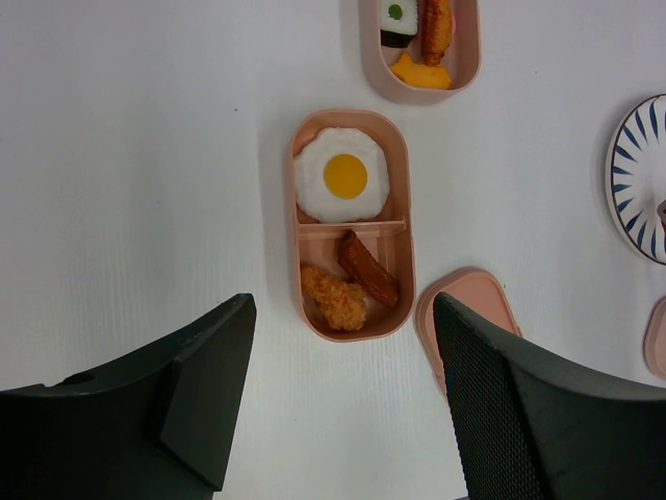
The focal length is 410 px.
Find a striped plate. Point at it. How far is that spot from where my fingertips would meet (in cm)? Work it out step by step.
Where the fingertips would meet: at (340, 303), depth: about 14.9 cm
Striped plate: at (637, 151), depth: about 46.9 cm
Ahead = object depth - fingertip depth = 46.9 - 14.9 = 32.0 cm
Right of the fingertips: about 34.8 cm
Down from the fingertips: about -13.5 cm
Total distance = sqrt(ahead^2 + right^2 + down^2) = sqrt(32.0^2 + 34.8^2 + (-13.5)^2) = 49.2 cm
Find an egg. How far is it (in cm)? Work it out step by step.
Pixel: (340, 174)
Edge pixels: (336, 128), (346, 221)
Apparent size = sqrt((346 - 336)^2 + (221 - 128)^2) = 94 px
Physical size: about 8.2 cm
Depth = focal length * physical size / apparent size = 410 * 8.2 / 94 = 35.8 cm
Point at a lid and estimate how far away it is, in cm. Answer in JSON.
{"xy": [475, 286], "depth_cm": 40.4}
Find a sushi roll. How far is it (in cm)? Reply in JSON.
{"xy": [399, 16], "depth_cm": 36.0}
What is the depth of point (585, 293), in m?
0.45
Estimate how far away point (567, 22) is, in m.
0.45
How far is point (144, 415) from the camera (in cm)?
7.2
